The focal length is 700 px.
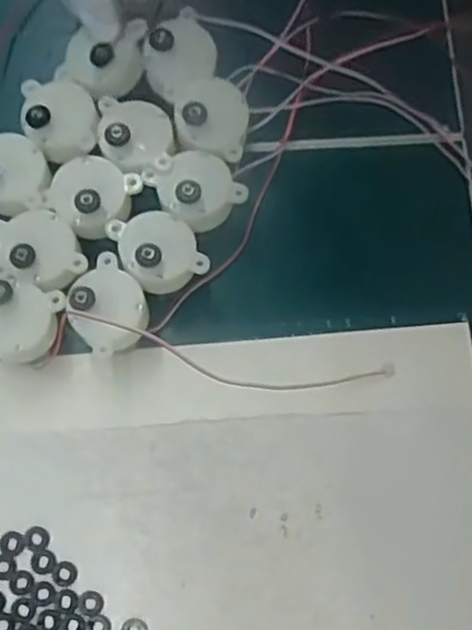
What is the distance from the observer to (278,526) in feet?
0.933

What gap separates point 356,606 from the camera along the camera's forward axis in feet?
0.883

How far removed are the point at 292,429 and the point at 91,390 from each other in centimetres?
9.0

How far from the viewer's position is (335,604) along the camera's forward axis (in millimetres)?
270

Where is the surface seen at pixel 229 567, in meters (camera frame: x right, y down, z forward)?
(-0.003, 0.106, 0.278)

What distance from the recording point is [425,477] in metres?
0.291

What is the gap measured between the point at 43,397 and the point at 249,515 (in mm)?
104

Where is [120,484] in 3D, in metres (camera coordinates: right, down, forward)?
(-0.050, 0.074, 0.294)

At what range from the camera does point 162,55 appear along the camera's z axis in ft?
1.128

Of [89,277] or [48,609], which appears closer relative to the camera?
[48,609]

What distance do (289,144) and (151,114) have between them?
2.59 inches

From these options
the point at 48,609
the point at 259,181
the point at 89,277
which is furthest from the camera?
the point at 259,181

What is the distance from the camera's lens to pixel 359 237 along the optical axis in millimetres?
346

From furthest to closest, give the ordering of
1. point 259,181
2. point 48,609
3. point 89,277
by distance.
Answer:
point 259,181
point 89,277
point 48,609

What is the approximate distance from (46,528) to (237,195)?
164 mm

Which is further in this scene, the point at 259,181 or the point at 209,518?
the point at 259,181

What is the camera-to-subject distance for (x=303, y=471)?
0.963 feet

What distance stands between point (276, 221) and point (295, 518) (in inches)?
5.51

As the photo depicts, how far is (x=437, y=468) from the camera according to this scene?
29.2 cm

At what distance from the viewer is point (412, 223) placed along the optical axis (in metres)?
0.347

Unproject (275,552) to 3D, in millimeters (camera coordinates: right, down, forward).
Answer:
(17, 100, 280)

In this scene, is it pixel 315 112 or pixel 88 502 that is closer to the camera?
pixel 88 502

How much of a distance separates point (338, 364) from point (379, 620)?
113mm
